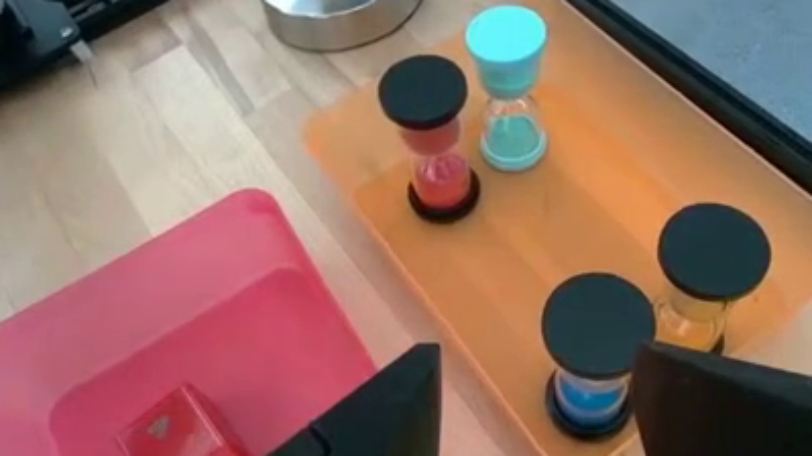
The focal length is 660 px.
- Should the camera swing left or right to bring the orange tray @ (x=564, y=220) toward the centre of the view?
- right
- With pixel x increasing to the right, is the orange tray @ (x=564, y=220)'s x-coordinate minus the image centre's x positive or negative?
- positive
